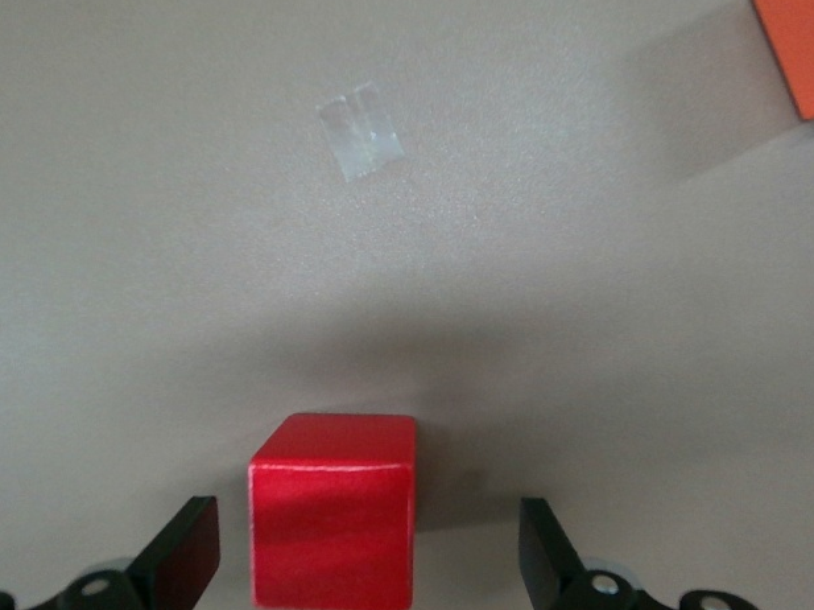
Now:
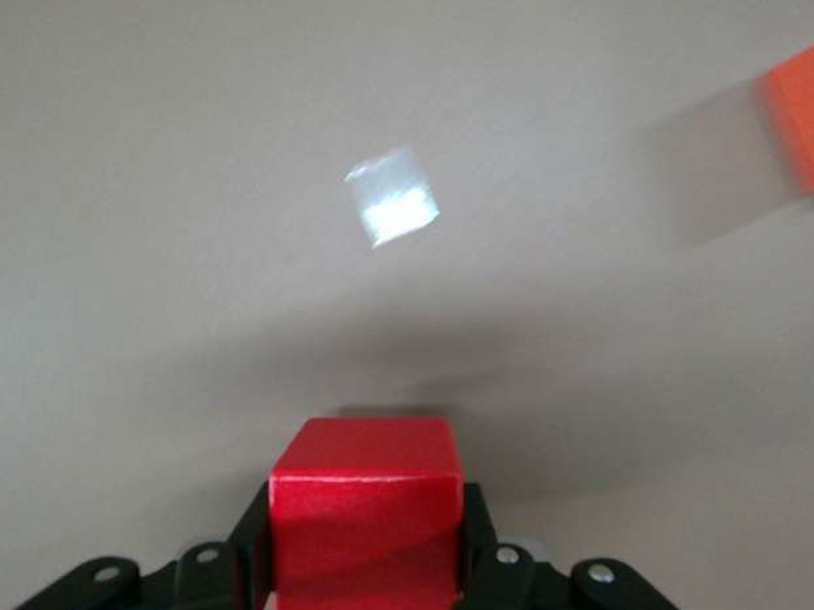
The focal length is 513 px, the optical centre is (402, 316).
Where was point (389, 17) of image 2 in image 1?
out of view
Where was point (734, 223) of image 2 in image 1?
[726, 153]
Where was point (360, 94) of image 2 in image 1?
[327, 20]
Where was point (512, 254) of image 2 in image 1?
[491, 188]
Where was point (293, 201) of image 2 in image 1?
[259, 135]
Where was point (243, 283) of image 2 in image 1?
[207, 223]
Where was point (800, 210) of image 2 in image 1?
[797, 137]
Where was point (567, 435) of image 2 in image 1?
[552, 381]
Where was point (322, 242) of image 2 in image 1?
[290, 178]
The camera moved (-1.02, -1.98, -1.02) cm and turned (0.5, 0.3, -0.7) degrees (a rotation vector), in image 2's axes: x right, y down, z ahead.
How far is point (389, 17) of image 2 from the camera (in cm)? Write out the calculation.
Match in image 1: out of view, so can't triangulate
Depth ~ 18.4 cm
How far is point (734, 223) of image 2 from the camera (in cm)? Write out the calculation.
Match in image 1: (726, 153)
Lens distortion: small
Without the rotation = (726, 153) rotated by (-0.5, -0.3, 0.7) degrees = (723, 162)
Disparity in y = 162 - 223 = -61 px
Pixels from centre = 162 - 316 = -154 px
Depth = (focal length * move down - pixels from centre * move ahead) / disparity = (513 * (-1.98) - (-154) * (-1.02)) / (-61) = (-1015.74 - 157.08) / (-61) = -1172.82 / (-61) = 19.2 cm
